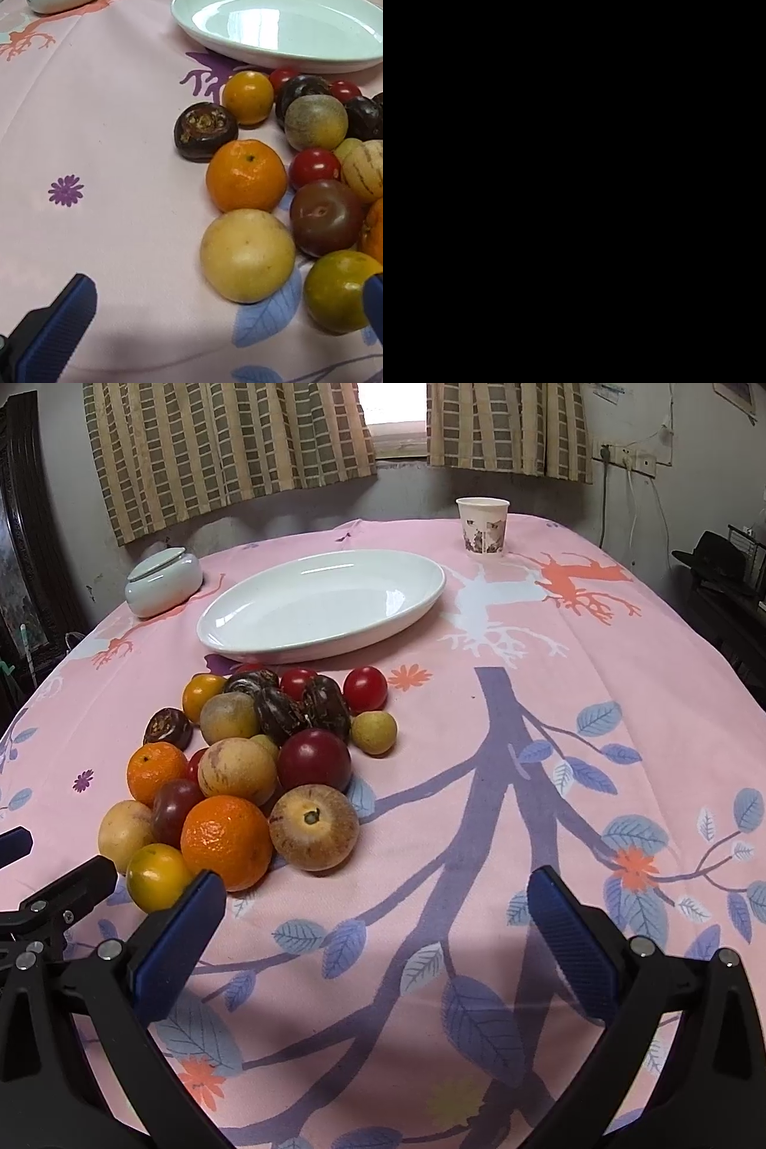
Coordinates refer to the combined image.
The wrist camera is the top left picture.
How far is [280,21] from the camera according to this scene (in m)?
0.334

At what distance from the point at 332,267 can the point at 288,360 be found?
0.049 m

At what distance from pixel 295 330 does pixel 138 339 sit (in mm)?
76

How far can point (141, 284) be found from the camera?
0.164 m

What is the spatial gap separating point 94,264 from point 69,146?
10.1 centimetres

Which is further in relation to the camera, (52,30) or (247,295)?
(52,30)

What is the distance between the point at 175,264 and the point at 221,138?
85 millimetres

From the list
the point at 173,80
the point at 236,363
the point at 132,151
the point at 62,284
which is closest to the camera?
the point at 236,363

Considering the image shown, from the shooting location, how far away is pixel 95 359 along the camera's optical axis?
13.9cm

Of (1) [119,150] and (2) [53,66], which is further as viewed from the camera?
(2) [53,66]

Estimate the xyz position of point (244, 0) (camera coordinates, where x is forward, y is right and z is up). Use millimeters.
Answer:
(367, 63, 248)

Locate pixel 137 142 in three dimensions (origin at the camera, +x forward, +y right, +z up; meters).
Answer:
(0.229, -0.039, 0.034)

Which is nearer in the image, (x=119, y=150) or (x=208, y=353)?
(x=208, y=353)

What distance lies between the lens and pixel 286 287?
0.157 metres

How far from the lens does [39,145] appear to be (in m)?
0.232

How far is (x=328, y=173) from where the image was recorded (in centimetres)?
17.4

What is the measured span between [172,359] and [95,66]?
26.6 cm

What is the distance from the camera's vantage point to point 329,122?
18.4cm

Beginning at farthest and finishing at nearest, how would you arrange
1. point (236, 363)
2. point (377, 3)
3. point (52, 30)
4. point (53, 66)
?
point (377, 3) > point (52, 30) > point (53, 66) > point (236, 363)

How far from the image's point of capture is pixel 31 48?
330 mm

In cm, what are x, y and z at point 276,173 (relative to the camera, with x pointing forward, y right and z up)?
(17.0, 4.6, 1.0)

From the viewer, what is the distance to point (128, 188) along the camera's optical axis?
205 millimetres

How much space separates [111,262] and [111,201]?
41 mm
